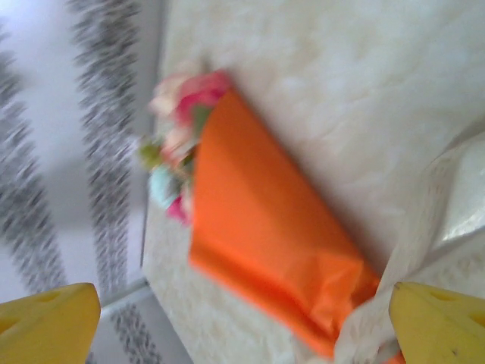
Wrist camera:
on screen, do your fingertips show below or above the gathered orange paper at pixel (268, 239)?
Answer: below
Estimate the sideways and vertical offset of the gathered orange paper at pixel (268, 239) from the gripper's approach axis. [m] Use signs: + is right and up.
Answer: [0.021, -0.069]
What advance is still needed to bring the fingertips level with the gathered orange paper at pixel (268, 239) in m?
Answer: 0.126
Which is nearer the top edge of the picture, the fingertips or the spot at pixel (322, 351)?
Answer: the fingertips
